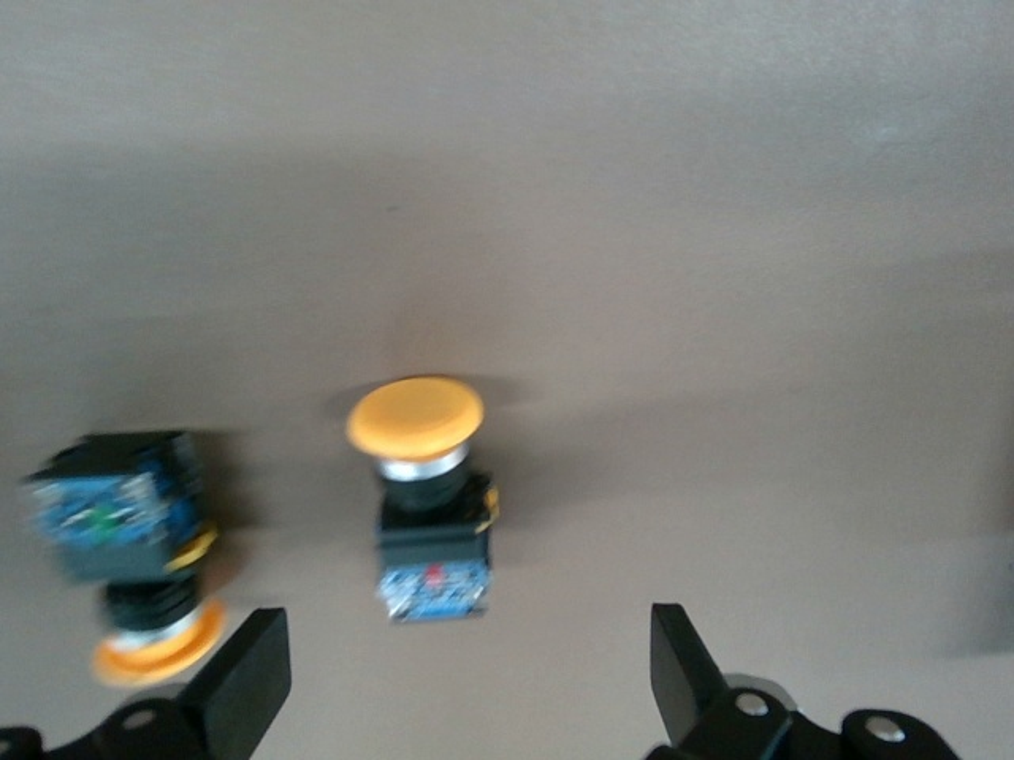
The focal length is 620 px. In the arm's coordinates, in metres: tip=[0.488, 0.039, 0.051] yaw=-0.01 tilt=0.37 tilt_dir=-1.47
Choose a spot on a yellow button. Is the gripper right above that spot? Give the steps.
Yellow button: at (420, 491)
Going straight down, the gripper lands at: (474, 541)
Error right in the image ≈ -0.015 m
Error up in the image ≈ 0.018 m
Image right, in the arm's axes = (cos(yaw), sin(yaw)) = (cos(-0.01), sin(-0.01)) = (1.000, -0.010)
Image up, in the arm's axes = (-sin(yaw), cos(yaw)) = (0.010, 1.000)
Move = error right × image right + error up × image up = -0.015 × (1.000, -0.010) + 0.018 × (0.010, 1.000) = (-0.015, 0.018) m
New position = tip + move = (0.488, 0.039) + (-0.015, 0.018) = (0.473, 0.057) m
Length of the move = √((-0.015)² + 0.018²) = 0.023 m
Lined up (within 0.02 m)? 0.023 ≥ 0.02, so no
